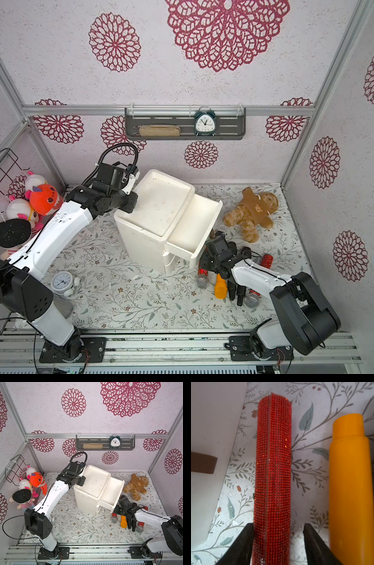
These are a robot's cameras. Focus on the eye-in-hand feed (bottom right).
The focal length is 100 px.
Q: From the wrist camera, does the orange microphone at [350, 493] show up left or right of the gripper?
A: right
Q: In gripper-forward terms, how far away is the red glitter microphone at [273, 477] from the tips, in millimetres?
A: 20
